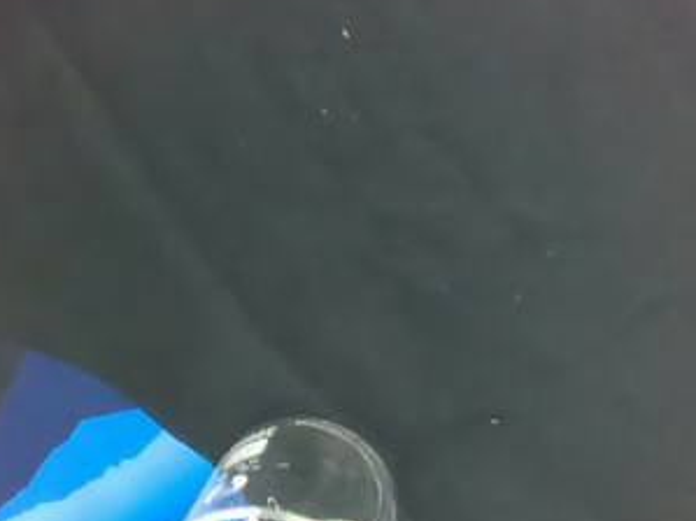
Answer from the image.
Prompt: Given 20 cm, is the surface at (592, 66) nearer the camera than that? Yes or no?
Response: No

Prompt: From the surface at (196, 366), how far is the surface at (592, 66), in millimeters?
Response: I get 186 mm.

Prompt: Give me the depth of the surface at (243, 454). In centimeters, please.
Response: 39.2 cm, roughly.

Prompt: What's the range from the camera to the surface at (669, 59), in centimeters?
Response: Around 37.5 cm.

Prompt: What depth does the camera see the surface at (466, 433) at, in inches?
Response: Looks like 16.1 in.

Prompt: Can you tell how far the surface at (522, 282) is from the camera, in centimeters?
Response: Estimated at 39.5 cm.

